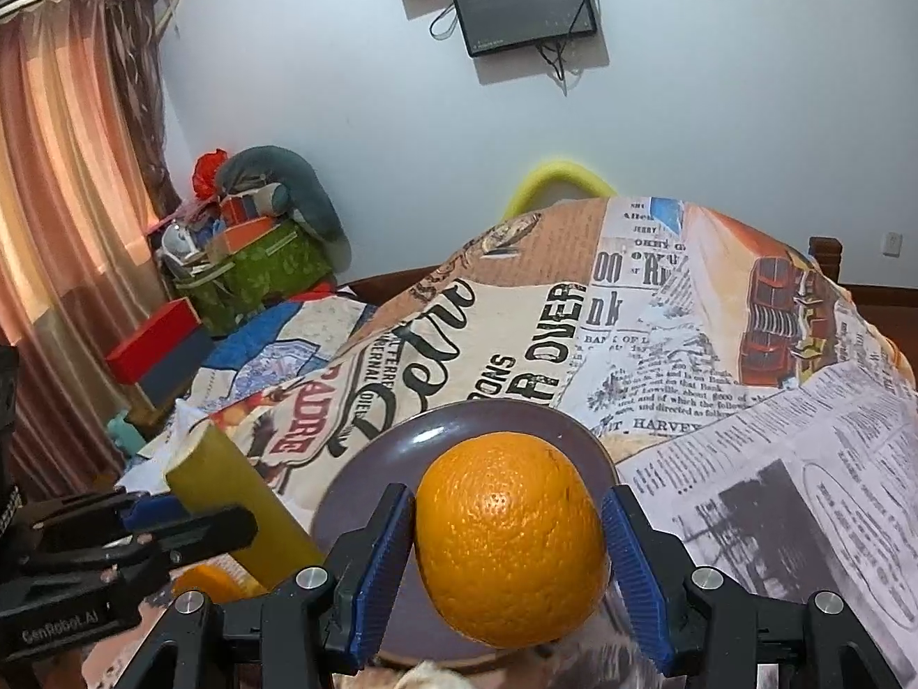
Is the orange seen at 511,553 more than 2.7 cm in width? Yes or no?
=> Yes
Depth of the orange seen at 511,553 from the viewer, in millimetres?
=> 101 mm
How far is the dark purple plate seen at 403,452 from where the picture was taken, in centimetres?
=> 30.5 cm
